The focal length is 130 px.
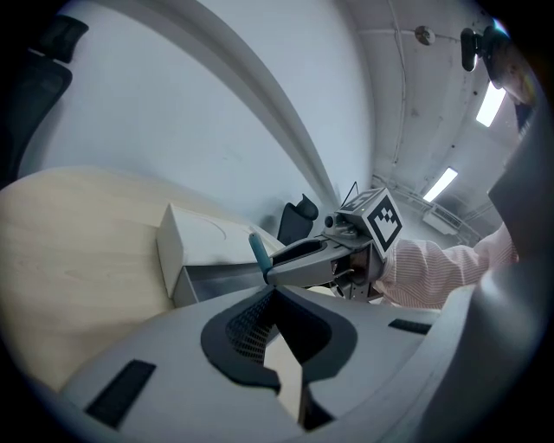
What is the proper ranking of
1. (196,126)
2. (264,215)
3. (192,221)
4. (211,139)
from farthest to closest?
(264,215) → (211,139) → (196,126) → (192,221)

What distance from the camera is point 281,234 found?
40.83 inches

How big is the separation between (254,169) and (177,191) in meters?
0.515

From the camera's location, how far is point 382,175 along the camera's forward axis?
8.483 ft

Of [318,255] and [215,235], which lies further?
[215,235]

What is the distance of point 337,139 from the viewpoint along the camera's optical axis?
107.7 cm

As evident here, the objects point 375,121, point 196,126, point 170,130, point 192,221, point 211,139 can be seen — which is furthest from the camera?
point 375,121

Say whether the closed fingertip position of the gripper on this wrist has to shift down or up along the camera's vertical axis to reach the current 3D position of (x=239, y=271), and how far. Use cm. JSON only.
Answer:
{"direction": "down", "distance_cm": 5.8}

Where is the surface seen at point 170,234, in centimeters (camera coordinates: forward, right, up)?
(16.2, -15.3, -2.3)

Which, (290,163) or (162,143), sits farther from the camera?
(290,163)

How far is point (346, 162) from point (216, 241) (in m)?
1.713

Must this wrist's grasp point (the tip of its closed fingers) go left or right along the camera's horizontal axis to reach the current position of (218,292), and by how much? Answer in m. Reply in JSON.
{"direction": "left", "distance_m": 0.103}

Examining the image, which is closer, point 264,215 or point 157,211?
point 157,211

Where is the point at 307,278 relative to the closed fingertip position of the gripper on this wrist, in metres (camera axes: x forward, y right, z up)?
(0.032, 0.030, -0.017)

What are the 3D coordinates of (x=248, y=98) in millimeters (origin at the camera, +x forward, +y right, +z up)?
(575, -147, 678)

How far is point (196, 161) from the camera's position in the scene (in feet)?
1.961

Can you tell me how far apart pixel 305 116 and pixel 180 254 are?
968 mm

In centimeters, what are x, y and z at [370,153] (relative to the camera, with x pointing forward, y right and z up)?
(197.0, 176.4, 120.5)

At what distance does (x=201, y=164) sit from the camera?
2.048ft

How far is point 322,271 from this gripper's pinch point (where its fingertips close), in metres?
0.056

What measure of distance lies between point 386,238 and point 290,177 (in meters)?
1.085

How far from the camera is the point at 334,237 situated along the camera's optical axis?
0.178m

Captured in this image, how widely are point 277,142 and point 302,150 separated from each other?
0.290 metres

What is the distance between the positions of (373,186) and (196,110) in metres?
4.205

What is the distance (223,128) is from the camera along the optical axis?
59.7 cm

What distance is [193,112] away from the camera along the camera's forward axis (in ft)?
1.508

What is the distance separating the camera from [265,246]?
0.341 metres
